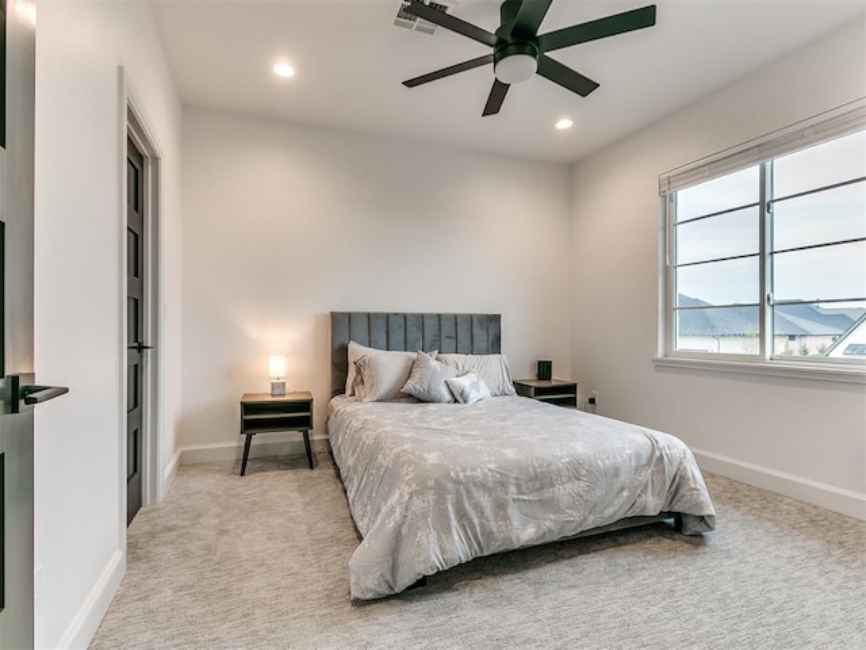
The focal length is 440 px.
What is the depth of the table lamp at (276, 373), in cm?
371.5
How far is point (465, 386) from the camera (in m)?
3.562
